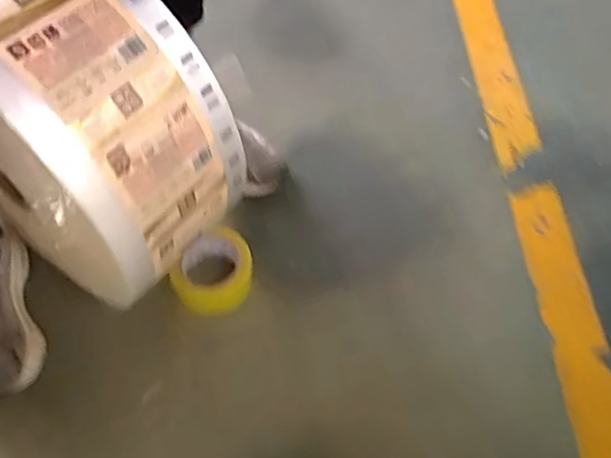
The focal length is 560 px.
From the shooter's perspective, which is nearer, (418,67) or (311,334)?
(311,334)

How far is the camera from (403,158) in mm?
962

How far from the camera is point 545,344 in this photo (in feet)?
2.553

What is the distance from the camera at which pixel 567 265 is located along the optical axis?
0.834 metres

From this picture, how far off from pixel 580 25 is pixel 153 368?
1212 mm

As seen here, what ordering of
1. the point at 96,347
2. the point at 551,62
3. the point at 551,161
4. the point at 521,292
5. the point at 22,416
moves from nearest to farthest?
the point at 22,416 < the point at 96,347 < the point at 521,292 < the point at 551,161 < the point at 551,62

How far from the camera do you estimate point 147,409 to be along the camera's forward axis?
715 millimetres

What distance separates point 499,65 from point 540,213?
0.320m

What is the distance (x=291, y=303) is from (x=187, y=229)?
0.217 metres

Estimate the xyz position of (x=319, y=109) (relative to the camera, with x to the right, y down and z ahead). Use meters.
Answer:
(0.024, -0.216, 1.011)

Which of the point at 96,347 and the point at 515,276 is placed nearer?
the point at 96,347

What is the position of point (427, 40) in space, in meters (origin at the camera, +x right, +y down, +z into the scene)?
(0.237, -0.366, 1.089)

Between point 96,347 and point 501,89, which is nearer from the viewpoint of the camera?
point 96,347

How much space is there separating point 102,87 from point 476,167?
0.642m

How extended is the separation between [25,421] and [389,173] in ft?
2.104

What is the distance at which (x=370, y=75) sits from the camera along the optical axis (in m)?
1.044

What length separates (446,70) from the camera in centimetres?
103.5

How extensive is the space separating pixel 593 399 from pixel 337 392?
343 mm

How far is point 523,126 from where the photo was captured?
3.184 feet

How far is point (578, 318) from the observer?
788mm

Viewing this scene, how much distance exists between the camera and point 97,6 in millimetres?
505

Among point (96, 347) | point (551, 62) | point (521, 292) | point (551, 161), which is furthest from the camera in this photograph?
point (551, 62)

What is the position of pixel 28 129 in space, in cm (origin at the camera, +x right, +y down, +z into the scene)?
(-22.6, -8.1, 45.7)
